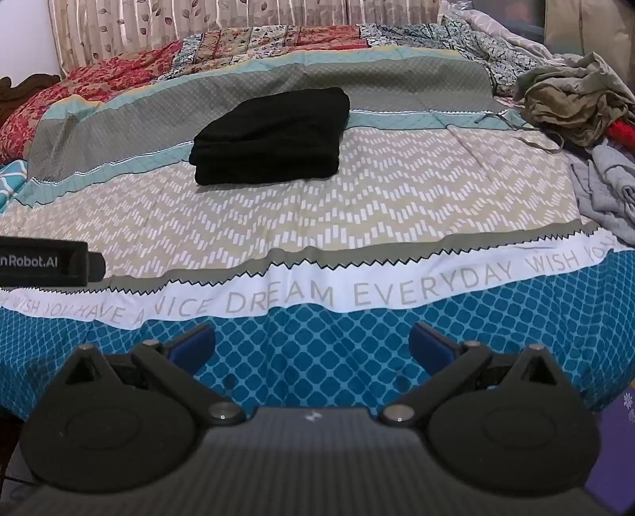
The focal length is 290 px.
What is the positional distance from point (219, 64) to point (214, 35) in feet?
0.91

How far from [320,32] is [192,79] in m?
0.57

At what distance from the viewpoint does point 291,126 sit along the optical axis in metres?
0.34

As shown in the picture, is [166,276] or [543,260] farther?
[166,276]

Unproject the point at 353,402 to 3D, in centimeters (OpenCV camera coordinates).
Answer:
(2.5, 8.5, 15.5)

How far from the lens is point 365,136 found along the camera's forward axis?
0.40m

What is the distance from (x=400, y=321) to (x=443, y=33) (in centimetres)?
115.3

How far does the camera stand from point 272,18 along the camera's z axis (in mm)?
1008

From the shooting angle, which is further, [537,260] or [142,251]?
[142,251]

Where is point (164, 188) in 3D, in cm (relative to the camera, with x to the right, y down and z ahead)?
(-21.2, -9.8, 39.5)

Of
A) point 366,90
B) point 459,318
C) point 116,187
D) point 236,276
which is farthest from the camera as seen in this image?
point 366,90

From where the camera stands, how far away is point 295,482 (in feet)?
0.12

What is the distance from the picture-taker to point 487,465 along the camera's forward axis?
0.114 feet

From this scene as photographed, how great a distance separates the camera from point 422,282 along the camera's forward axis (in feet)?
0.69

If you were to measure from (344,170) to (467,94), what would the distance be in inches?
17.81

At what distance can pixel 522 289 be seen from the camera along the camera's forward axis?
7.21 inches

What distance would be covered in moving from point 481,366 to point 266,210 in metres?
0.26

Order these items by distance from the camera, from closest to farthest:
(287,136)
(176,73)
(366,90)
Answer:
(287,136) < (366,90) < (176,73)

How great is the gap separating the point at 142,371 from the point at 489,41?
3.464ft

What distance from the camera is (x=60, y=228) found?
36.9 centimetres

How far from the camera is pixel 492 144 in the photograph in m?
0.36

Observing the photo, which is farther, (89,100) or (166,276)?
(89,100)

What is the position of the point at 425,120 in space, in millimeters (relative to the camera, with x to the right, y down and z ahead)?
(201, -233, 447)
